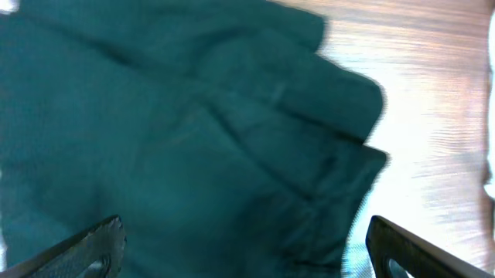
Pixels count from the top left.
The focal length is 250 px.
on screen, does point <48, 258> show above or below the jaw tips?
Below
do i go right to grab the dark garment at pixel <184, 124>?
No
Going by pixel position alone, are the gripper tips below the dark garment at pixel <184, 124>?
Yes
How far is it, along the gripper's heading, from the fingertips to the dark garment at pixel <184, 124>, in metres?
0.124
